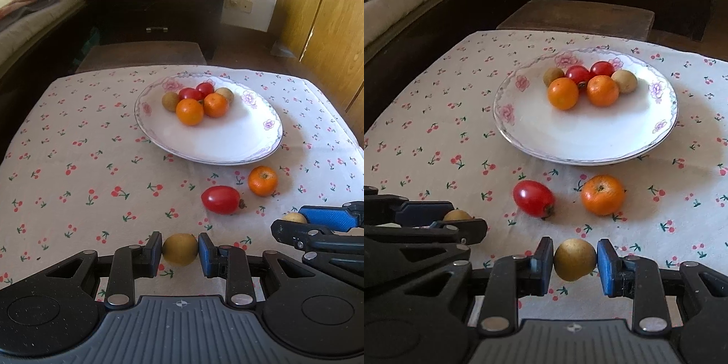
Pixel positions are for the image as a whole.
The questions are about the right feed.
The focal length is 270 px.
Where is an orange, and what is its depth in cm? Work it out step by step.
Location: (602, 195)
Edge pixels: (583, 185), (622, 205)
Apparent span = √((622 − 583)² + (205 − 185)²) = 44 px
Physical span ≈ 3.5 cm
Depth = focal length × physical span ÷ apparent span = 270 × 3.5 ÷ 44 = 21.5 cm
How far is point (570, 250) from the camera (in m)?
0.137
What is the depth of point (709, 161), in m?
0.246
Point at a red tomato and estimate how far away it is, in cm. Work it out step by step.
Location: (533, 199)
Edge pixels: (513, 188), (553, 208)
Apparent span = √((553 − 513)² + (208 − 188)²) = 45 px
Physical span ≈ 3.8 cm
Depth = focal length × physical span ÷ apparent span = 270 × 3.8 ÷ 45 = 22.8 cm
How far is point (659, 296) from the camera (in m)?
0.070
